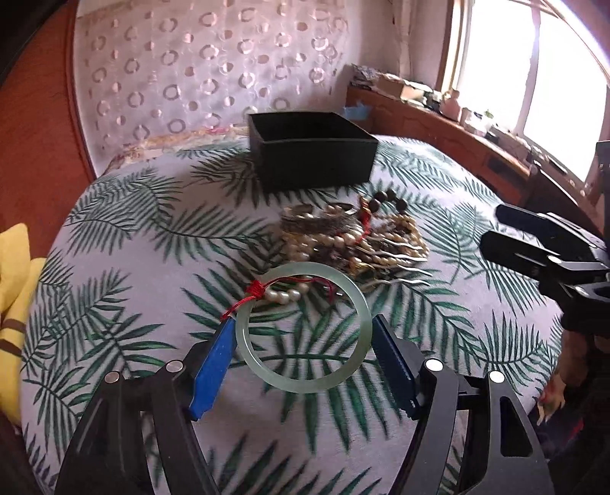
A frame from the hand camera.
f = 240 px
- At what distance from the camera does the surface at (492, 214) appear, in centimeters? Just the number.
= 26.3
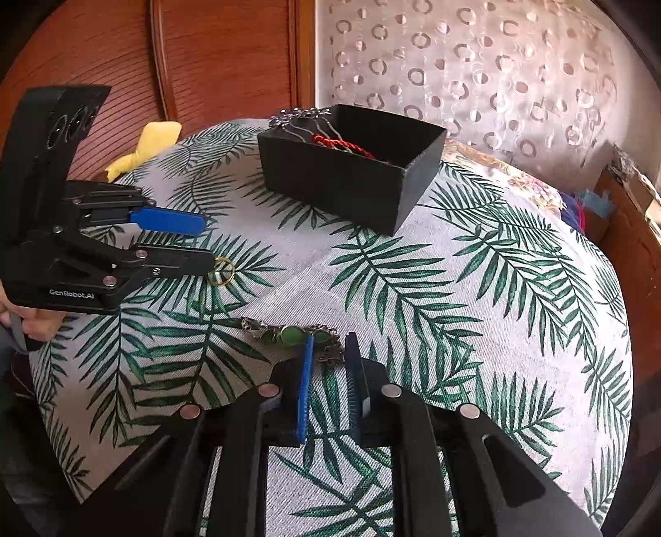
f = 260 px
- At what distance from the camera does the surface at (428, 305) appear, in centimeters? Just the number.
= 14.2
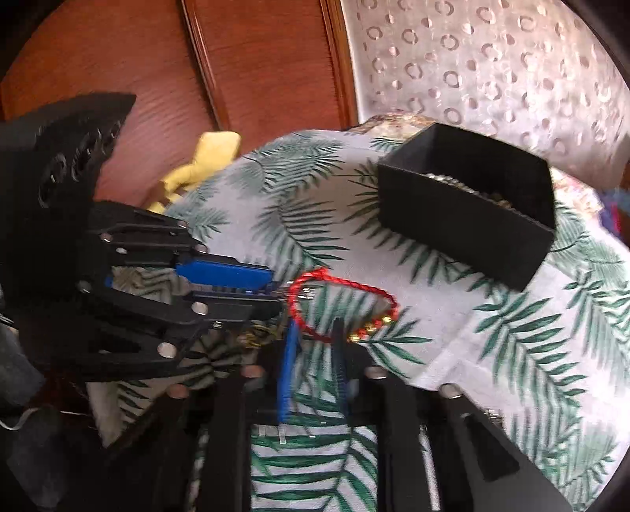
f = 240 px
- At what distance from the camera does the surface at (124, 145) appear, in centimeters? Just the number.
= 51.7
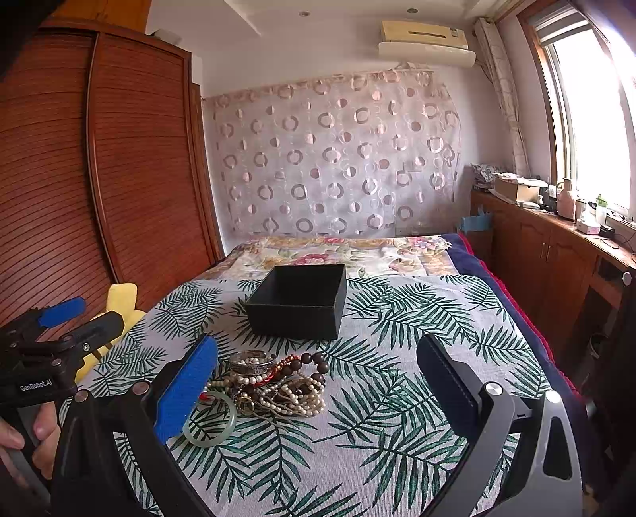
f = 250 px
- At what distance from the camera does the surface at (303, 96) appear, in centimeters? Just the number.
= 175.8
